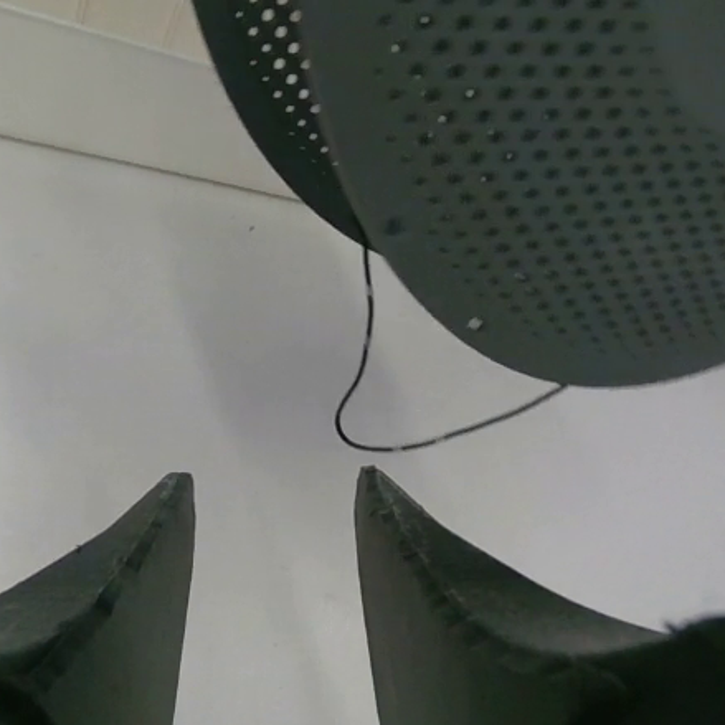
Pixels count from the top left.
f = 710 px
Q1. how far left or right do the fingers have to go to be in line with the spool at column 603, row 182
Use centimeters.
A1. 5.9 cm to the right

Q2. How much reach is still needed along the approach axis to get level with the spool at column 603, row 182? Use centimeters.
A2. About 2.5 cm

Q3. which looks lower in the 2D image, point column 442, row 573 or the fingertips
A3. Point column 442, row 573

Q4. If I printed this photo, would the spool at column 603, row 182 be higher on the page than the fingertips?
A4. Yes

